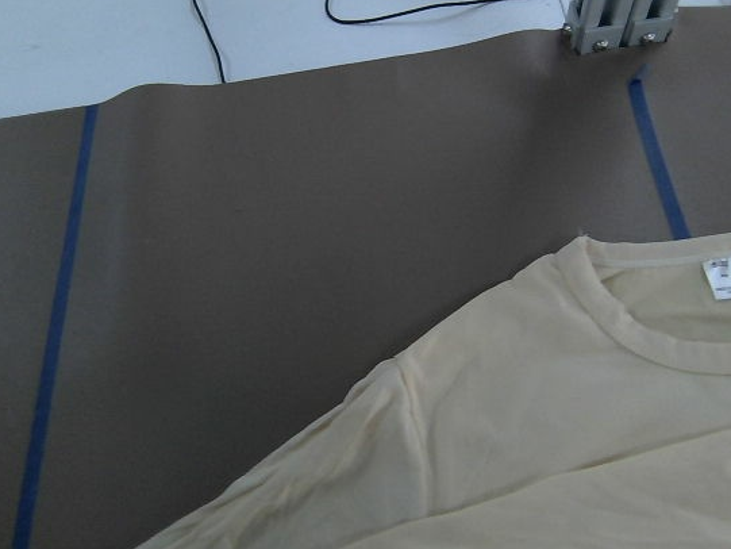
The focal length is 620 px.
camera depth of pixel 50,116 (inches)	19.2
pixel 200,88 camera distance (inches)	18.8
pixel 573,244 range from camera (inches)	14.8
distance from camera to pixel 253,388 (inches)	14.7
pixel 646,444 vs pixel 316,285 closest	pixel 646,444
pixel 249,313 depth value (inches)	15.5
